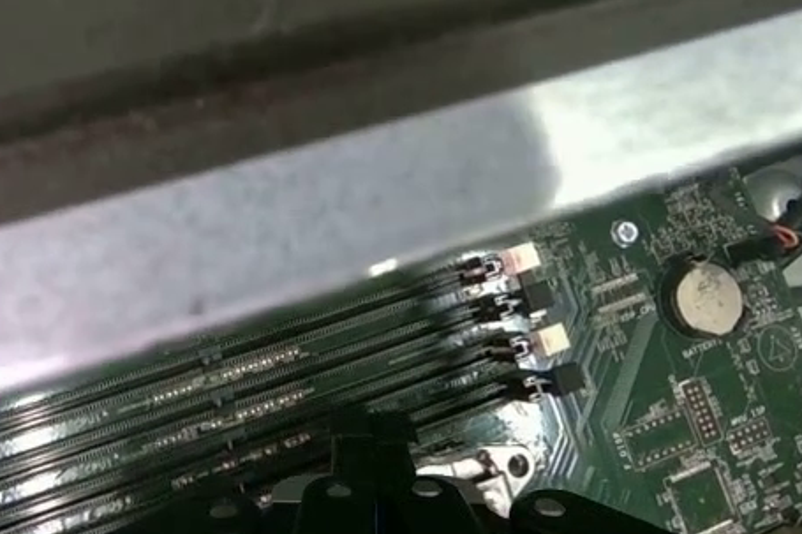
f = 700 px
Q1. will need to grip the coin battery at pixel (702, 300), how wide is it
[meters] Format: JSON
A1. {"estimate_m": 0.024}

